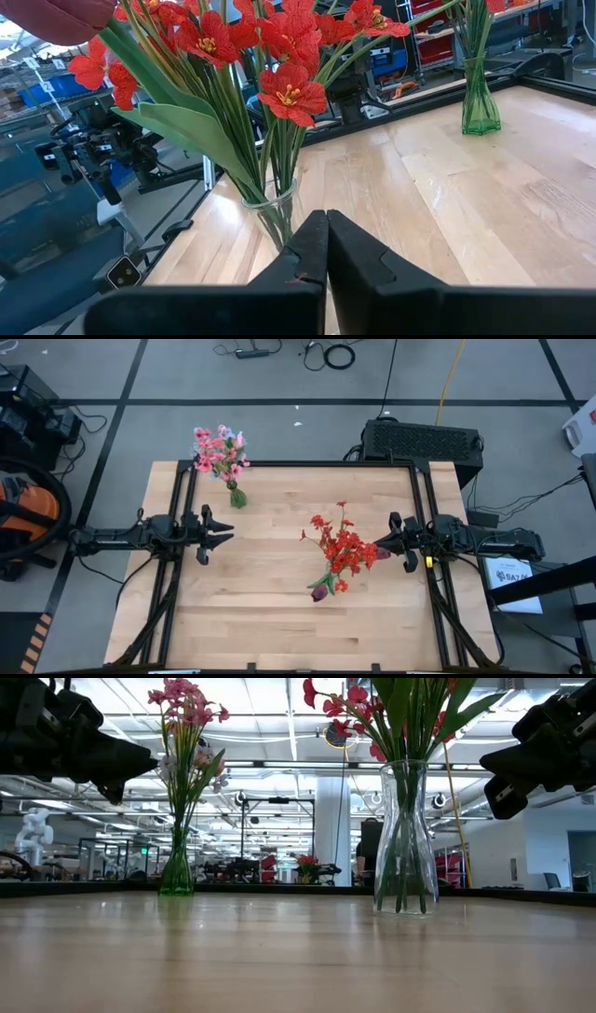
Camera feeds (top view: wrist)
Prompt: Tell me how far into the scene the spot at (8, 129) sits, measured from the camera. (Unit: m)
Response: The camera is 2.50 m from the spot at (8, 129).

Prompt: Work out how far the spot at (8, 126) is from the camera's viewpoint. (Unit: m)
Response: 2.53 m.

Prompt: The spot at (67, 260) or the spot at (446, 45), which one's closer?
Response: That would be the spot at (67, 260).

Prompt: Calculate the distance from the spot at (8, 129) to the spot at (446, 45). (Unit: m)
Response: I'd say 4.38 m.

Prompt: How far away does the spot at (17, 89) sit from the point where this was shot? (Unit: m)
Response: 2.70 m or so.

